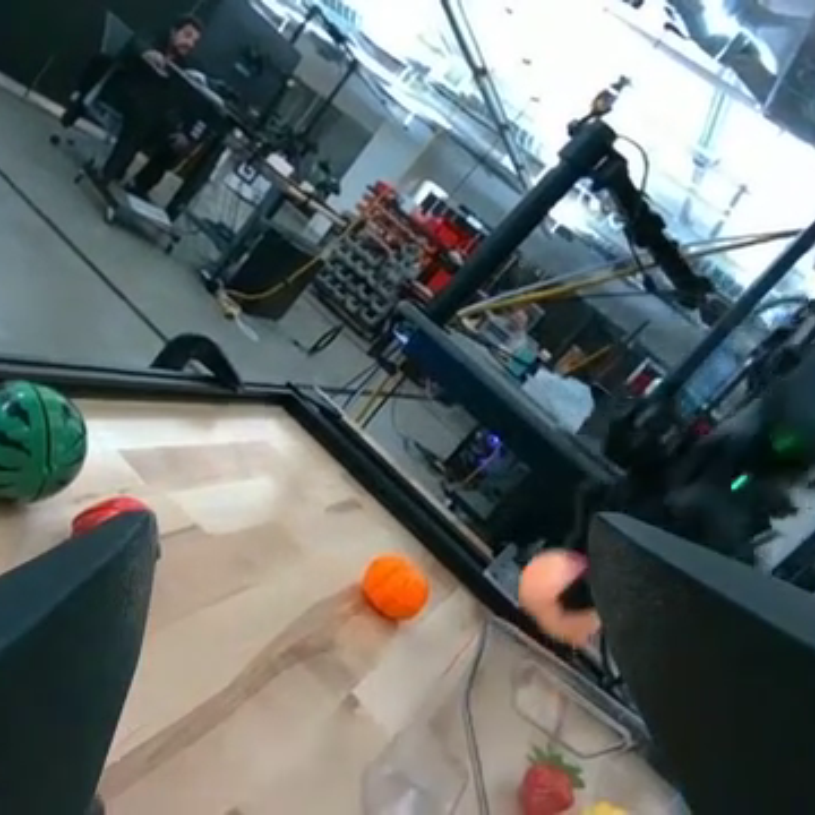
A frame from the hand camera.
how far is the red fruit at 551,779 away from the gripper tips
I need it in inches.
approx 15.5 in
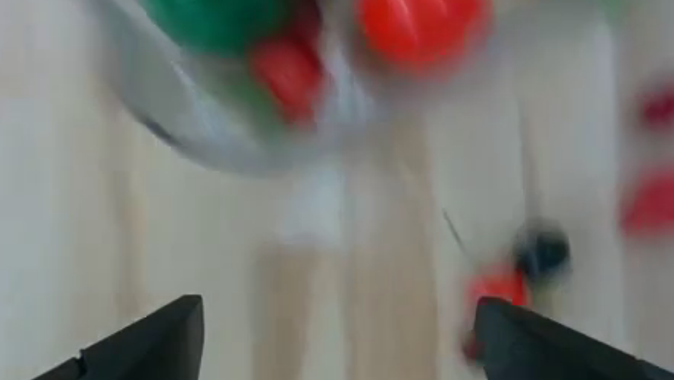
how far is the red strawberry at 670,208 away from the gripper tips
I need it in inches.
approx 7.2 in
